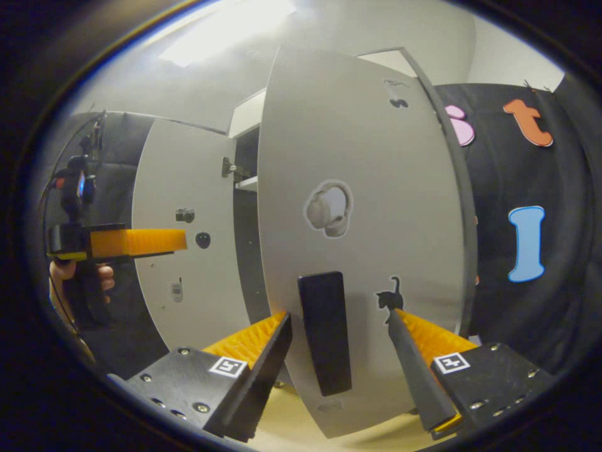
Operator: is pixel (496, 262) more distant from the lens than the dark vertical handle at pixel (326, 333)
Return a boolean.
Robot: true
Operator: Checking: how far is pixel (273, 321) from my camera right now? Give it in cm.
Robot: 12.9 centimetres
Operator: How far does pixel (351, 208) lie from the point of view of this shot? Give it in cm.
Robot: 15.3 centimetres
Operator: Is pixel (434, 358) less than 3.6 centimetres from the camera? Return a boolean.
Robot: false
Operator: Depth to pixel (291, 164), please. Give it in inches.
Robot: 5.9 inches
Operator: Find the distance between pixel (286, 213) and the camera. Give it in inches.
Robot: 5.8 inches
